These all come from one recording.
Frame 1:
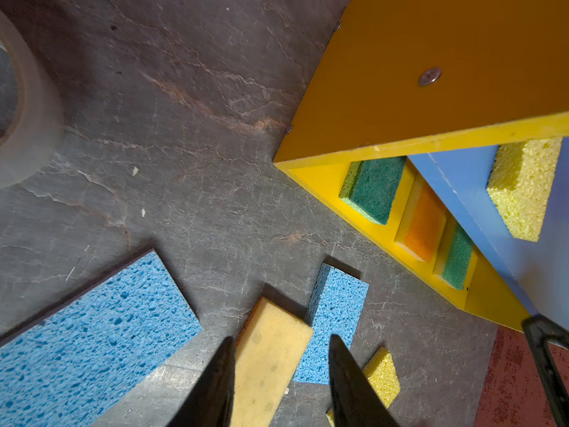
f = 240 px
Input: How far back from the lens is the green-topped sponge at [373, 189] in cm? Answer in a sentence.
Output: The green-topped sponge at [373, 189] lies at roughly 27.6 cm from the camera.
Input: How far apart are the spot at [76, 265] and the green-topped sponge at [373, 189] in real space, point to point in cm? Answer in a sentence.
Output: The green-topped sponge at [373, 189] lies at a distance from the spot at [76, 265] of about 27.6 cm.
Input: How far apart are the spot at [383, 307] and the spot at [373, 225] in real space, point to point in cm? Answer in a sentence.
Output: The segment joining the spot at [383, 307] and the spot at [373, 225] has a length of 12.9 cm.
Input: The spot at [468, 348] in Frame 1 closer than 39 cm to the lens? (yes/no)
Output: no
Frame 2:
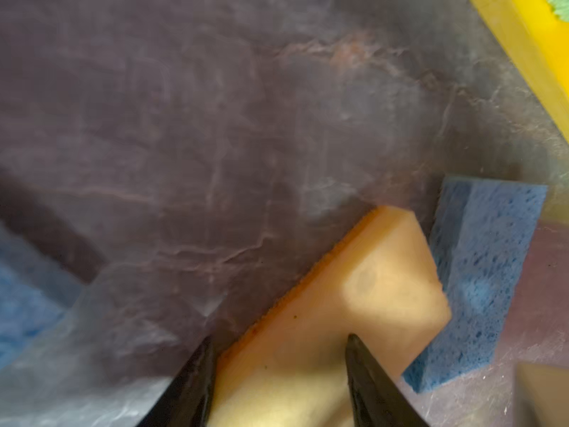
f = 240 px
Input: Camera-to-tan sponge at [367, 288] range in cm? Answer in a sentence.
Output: The distance from the camera to the tan sponge at [367, 288] is 9.5 cm.
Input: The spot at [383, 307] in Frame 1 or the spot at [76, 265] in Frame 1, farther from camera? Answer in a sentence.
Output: When the spot at [383, 307] in Frame 1 and the spot at [76, 265] in Frame 1 are compared by camera distance, the farther is the spot at [383, 307] in Frame 1.
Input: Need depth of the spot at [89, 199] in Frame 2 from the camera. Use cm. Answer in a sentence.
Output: The camera is separated from the spot at [89, 199] in Frame 2 by 6.9 cm.
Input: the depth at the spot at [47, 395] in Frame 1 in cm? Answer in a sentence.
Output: The camera sees the spot at [47, 395] in Frame 1 at a depth of 14.9 cm.
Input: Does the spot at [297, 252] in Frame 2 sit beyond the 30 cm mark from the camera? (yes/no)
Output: no
